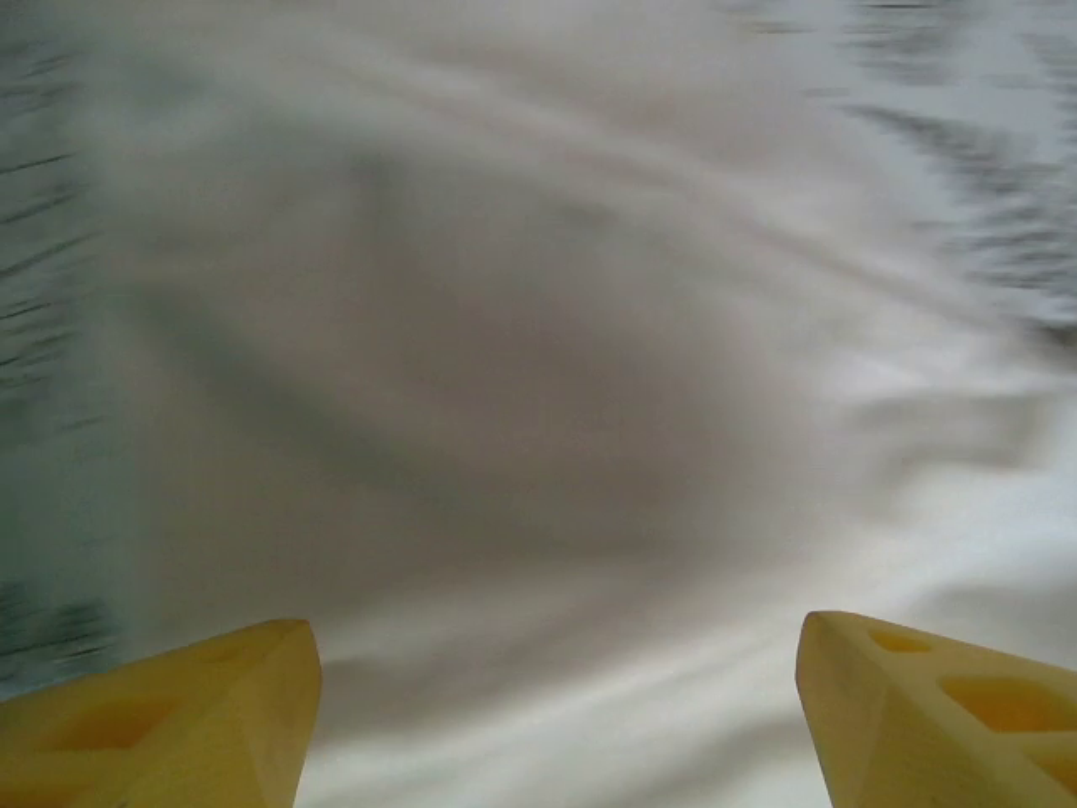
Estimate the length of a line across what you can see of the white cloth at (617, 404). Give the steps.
Physical size ~ 17.3 cm
Opposite edges: (128, 404), (1040, 404)
Size in pixels = 1040 - 128 = 912 px
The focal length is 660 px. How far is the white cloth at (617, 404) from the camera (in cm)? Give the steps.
Depth = focal length * physical size / size in pixels = 660 * 17.3 / 912 = 12.5 cm
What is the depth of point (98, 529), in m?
0.114
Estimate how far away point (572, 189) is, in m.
0.123
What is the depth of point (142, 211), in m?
0.117
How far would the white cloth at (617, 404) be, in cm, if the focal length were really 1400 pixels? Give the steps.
Depth = focal length * physical size / size in pixels = 1400 * 17.3 / 912 = 26.6 cm
